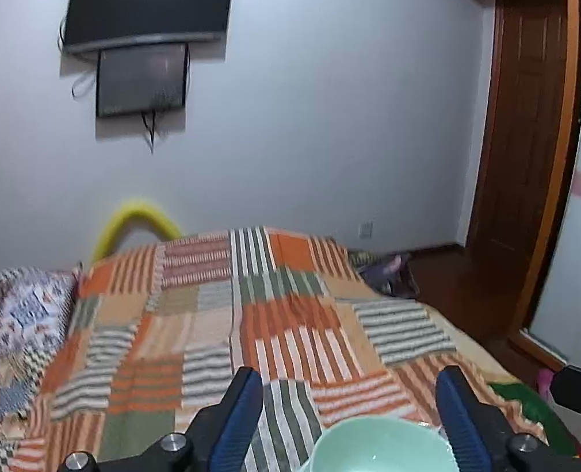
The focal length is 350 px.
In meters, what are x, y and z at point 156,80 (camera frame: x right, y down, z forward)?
(-0.581, -0.660, 1.322)

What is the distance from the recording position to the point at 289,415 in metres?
0.380

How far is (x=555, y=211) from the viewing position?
1106 millimetres

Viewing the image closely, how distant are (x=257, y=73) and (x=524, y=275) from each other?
1.934 meters

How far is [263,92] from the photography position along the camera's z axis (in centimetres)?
158.8

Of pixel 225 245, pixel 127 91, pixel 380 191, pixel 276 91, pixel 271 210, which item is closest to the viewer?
pixel 225 245

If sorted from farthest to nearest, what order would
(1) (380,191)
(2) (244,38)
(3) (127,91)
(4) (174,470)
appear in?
(1) (380,191) > (2) (244,38) > (3) (127,91) > (4) (174,470)

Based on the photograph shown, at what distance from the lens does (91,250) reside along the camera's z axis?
4.865ft

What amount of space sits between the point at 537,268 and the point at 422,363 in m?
1.121

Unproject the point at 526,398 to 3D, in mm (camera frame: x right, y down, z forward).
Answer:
(335, 229, 385)

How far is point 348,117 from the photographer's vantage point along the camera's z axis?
1.796 metres

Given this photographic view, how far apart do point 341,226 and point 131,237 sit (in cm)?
114.1

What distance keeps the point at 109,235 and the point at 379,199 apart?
1495mm

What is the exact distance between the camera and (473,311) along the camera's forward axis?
5.472ft

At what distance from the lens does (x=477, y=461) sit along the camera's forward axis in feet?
0.207

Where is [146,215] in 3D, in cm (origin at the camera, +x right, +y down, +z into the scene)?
(-66.4, -10.9, 154.0)

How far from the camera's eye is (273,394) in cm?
40.7

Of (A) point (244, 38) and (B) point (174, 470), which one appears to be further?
(A) point (244, 38)

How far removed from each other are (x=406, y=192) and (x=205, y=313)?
68.35 inches

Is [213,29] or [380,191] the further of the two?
[380,191]

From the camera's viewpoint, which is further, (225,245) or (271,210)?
(271,210)

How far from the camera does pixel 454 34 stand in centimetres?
185.1

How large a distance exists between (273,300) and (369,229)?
4.906ft
